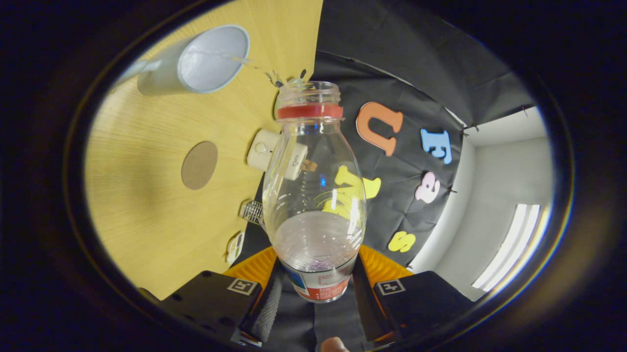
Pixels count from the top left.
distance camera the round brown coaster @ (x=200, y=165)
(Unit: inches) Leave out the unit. 9.3
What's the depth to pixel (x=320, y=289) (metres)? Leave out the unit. 0.093
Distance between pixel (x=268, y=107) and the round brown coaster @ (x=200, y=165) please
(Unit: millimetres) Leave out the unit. 297
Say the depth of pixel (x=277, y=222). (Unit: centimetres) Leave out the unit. 8.1
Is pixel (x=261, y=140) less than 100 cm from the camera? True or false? True.
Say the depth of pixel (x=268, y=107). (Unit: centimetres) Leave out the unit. 42.2
